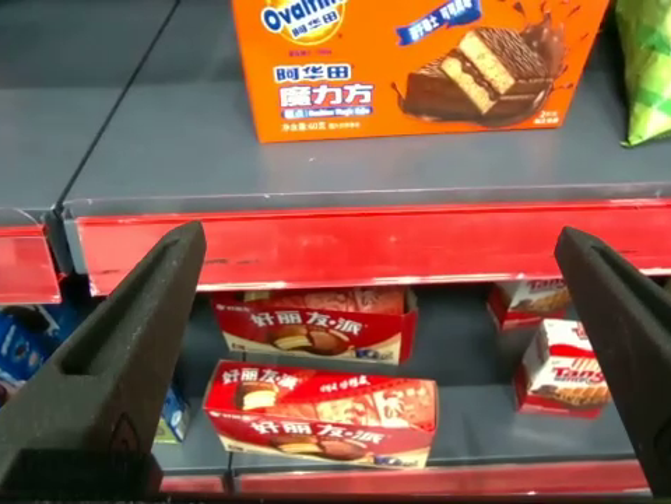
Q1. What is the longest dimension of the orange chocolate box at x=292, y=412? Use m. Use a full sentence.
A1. The length of the orange chocolate box at x=292, y=412 is about 0.246 metres.

